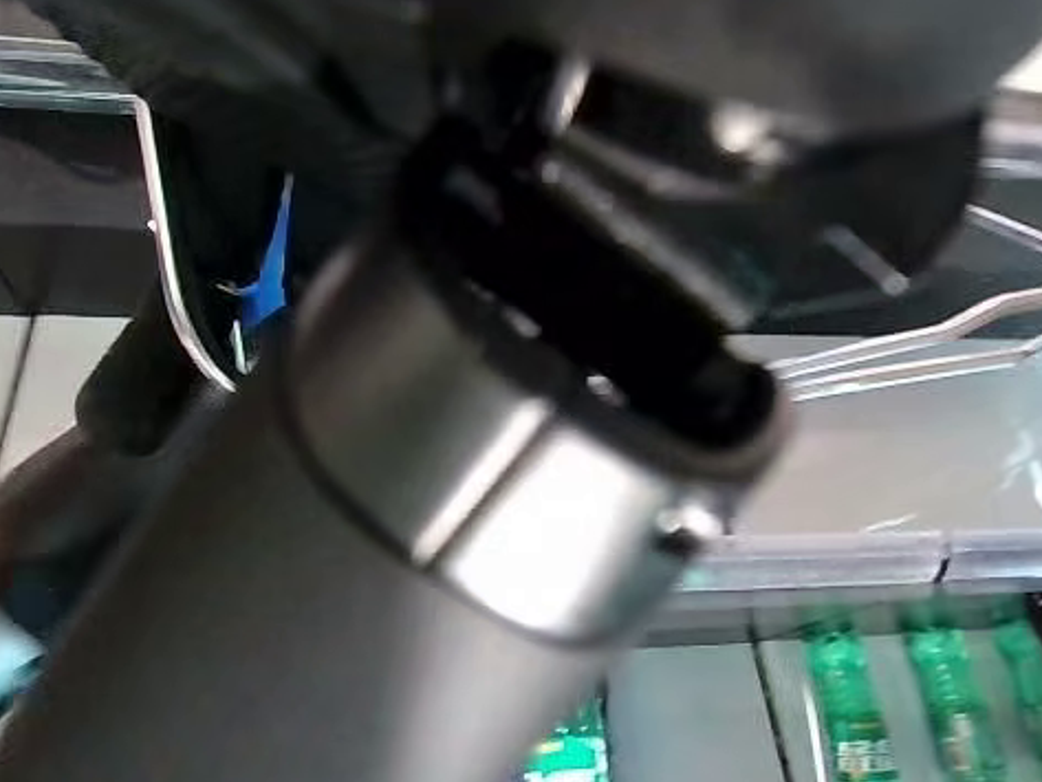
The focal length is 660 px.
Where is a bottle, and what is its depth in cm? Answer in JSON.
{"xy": [860, 747], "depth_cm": 64.8}
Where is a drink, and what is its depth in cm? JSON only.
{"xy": [963, 732], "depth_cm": 66.0}
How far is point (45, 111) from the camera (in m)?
0.539
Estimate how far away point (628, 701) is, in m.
0.684
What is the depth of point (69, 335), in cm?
71.3
